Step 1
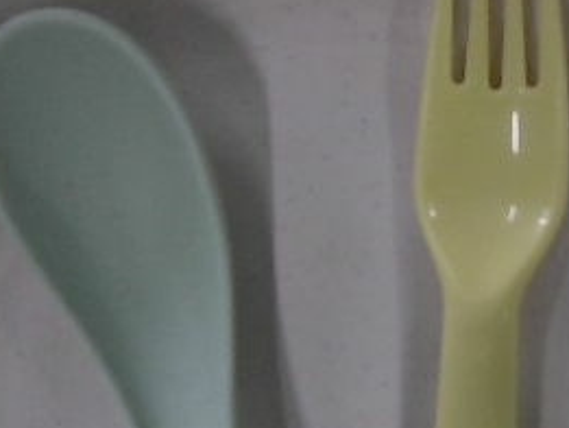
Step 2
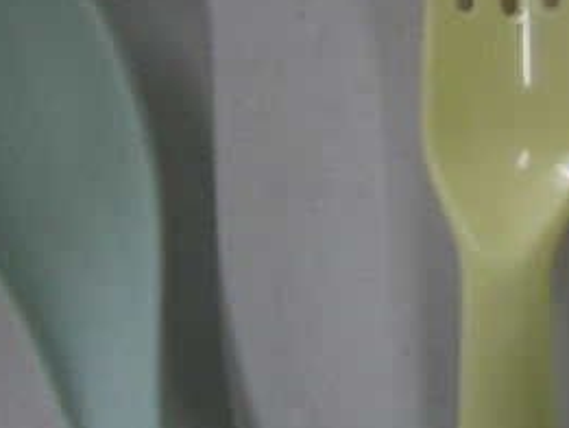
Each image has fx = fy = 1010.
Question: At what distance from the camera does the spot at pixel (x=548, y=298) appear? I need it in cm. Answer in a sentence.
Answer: It's about 14.9 cm away.

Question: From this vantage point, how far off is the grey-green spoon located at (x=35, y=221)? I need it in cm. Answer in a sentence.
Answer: It's roughly 15.9 cm from the lens.

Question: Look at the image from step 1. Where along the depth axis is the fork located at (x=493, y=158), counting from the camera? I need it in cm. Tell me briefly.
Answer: Roughly 16.3 cm.

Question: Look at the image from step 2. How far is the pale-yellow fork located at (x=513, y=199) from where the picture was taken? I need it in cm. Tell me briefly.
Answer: 14.7 cm from the camera.

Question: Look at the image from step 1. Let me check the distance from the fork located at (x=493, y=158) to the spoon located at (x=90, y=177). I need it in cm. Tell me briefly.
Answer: Roughly 6.7 cm.

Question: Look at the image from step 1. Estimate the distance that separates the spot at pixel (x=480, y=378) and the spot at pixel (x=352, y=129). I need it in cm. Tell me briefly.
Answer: Close to 4.8 cm.

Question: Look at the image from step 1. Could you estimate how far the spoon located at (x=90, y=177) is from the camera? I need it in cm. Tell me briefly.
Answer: 17.6 cm from the camera.

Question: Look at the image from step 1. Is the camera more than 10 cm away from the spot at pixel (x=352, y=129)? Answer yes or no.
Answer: Yes.

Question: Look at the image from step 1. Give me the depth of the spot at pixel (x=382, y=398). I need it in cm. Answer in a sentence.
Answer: It's roughly 17.9 cm from the lens.

